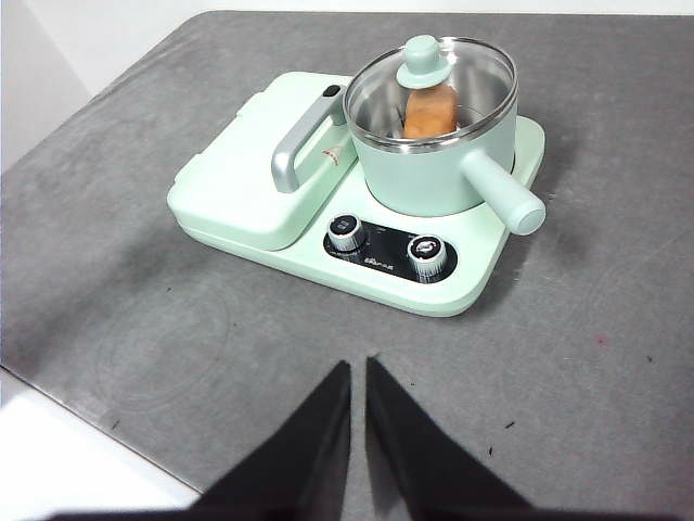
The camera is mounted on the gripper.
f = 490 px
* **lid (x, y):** 425,64
